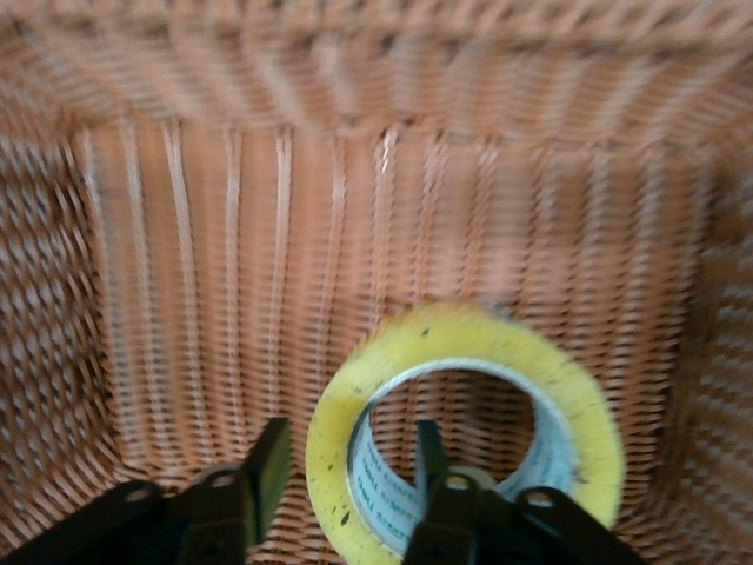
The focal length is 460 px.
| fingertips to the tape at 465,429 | 0.076 meters |
